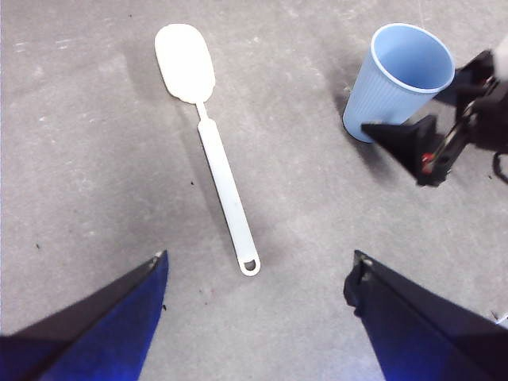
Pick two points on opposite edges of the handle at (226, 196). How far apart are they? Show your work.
True size ~ 1.9 cm
Edge pixels: (220, 199), (238, 193)
Size in the image = sqrt((238 - 220)**2 + (199 - 193)**2) = 19 px
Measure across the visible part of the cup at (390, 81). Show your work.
True size ~ 7.4 cm
Edge pixels: (367, 53), (415, 111)
Size in the image = sqrt((415 - 367)**2 + (111 - 53)**2) = 75 px
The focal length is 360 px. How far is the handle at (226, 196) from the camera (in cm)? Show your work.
Depth = focal length * true size / size in the image = 360 * 1.9 / 19 = 36.0 cm
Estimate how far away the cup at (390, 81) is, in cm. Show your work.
Depth = focal length * true size / size in the image = 360 * 7.4 / 75 = 35.5 cm
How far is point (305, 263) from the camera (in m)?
0.353
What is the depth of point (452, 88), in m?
0.365
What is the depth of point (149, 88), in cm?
41.0
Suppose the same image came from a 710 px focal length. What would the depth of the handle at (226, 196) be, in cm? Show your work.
Depth = focal length * true size / size in the image = 710 * 1.9 / 19 = 71.0 cm
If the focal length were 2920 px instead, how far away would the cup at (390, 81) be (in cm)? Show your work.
Depth = focal length * true size / size in the image = 2920 * 7.4 / 75 = 288.1 cm
